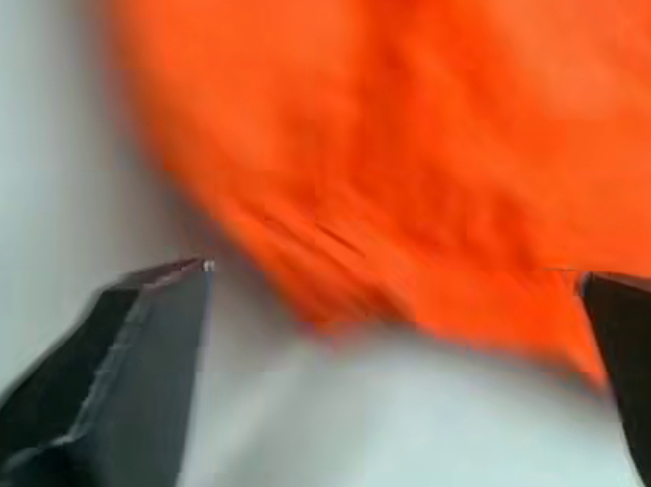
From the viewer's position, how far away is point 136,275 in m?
0.090

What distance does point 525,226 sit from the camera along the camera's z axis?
0.547 ft

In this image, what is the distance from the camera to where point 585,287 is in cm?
10.3

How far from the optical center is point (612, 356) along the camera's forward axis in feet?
0.299

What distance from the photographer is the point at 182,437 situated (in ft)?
0.280

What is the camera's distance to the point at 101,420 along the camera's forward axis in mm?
62

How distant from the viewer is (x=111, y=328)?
0.070m

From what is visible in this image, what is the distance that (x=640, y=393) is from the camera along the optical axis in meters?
0.082

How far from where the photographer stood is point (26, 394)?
0.063m

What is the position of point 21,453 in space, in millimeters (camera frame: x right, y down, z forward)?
(-28, 19, 57)
